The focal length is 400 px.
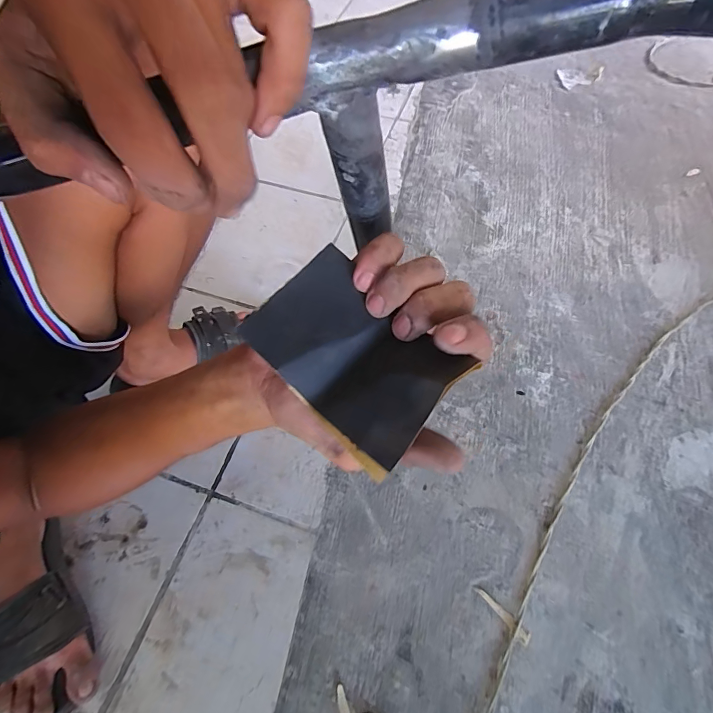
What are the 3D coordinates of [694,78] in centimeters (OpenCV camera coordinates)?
(83.2, -68.4, 99.7)

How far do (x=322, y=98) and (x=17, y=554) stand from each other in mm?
576

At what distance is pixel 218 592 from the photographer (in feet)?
1.690

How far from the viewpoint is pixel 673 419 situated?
23.92 inches

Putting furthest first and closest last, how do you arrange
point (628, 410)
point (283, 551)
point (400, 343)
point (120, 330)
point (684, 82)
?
1. point (684, 82)
2. point (628, 410)
3. point (283, 551)
4. point (120, 330)
5. point (400, 343)

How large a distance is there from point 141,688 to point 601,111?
4.460 feet

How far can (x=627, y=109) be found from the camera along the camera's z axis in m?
0.948

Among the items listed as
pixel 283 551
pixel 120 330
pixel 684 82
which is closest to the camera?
pixel 120 330

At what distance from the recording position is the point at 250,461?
1.947 feet

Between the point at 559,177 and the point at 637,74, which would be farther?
the point at 637,74

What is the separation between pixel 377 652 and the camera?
478 millimetres

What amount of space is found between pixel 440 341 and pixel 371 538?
434 mm

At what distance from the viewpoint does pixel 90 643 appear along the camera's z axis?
0.488 metres

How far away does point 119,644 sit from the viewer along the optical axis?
0.489m

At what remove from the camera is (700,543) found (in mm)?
524

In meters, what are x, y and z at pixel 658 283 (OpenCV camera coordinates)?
(0.539, -0.130, 0.723)

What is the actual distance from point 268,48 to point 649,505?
66.9 cm

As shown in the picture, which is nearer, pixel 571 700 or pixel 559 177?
pixel 571 700

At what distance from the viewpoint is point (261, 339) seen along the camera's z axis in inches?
8.31

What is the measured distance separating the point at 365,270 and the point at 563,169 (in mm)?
856

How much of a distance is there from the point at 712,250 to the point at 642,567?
603 millimetres

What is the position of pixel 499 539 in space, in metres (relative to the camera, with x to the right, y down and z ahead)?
(0.189, 0.242, 0.534)

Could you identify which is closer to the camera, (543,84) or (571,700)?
(571,700)
